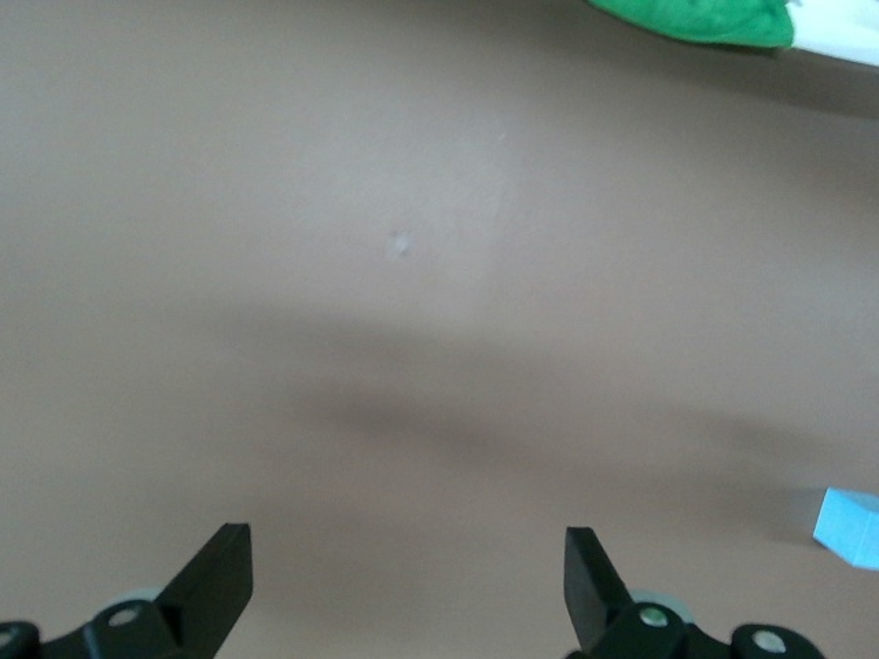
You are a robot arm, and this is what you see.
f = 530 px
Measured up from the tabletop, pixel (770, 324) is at zero centimetres.
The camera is fifty-four centimetres above the tabletop.
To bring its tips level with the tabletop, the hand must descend thirty-nine centimetres.
